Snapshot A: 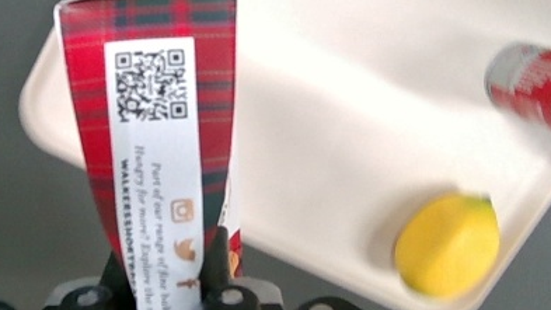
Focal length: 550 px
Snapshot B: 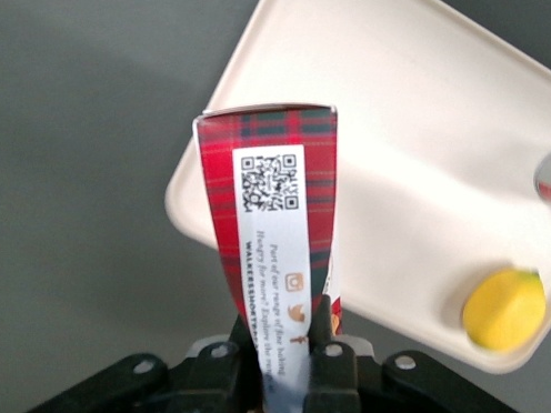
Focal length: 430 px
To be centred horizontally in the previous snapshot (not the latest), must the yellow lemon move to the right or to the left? left
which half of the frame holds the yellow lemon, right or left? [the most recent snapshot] right
